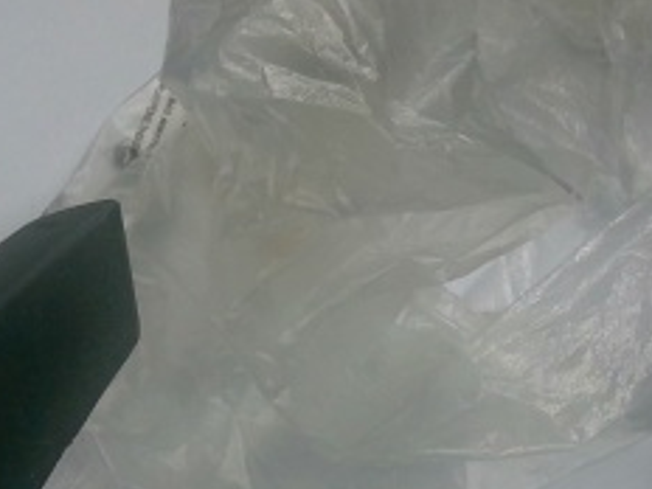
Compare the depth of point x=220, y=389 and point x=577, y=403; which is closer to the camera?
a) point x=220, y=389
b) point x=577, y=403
b) point x=577, y=403
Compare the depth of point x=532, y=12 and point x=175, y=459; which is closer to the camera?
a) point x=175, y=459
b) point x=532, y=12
a) point x=175, y=459
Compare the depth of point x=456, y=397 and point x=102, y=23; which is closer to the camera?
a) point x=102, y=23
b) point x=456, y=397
b) point x=456, y=397
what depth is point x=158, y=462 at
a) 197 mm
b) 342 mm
a) 197 mm
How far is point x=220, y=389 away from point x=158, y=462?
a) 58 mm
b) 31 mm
b) 31 mm
